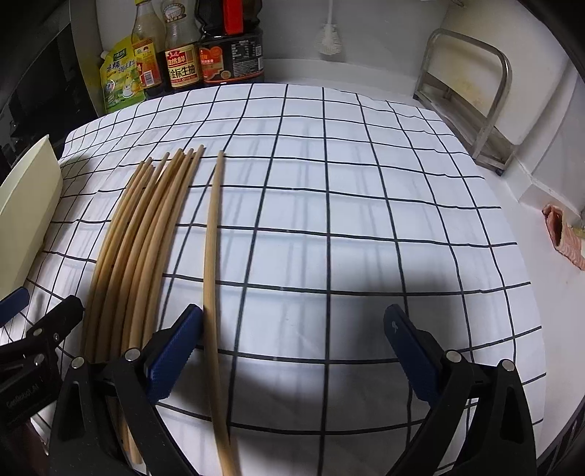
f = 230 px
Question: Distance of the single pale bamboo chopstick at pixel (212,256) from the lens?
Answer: I'd estimate 13.1 cm.

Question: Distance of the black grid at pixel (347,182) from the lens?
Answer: I'd estimate 17.0 cm.

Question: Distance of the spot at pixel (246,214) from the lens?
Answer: I'd estimate 15.1 cm.

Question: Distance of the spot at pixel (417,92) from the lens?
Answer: I'd estimate 30.2 cm.

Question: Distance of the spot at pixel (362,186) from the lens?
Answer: I'd estimate 16.8 cm.

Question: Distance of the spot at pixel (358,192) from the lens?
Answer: I'd estimate 16.5 cm.

